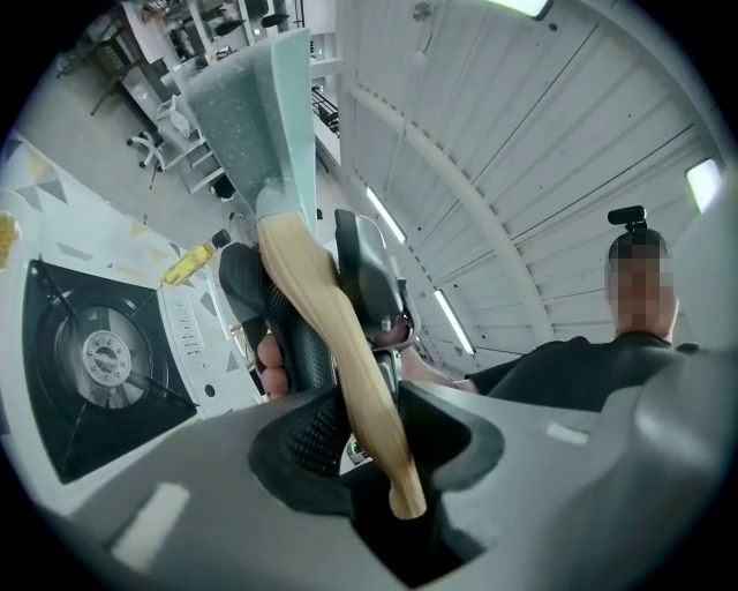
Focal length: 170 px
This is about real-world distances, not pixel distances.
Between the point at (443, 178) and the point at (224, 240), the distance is 2.12 m.
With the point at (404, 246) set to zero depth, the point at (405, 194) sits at -1.06 m.
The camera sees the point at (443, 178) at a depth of 1.63 m.
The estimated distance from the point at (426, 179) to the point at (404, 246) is 1.74 m.
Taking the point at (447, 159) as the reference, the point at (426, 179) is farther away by 0.54 m.
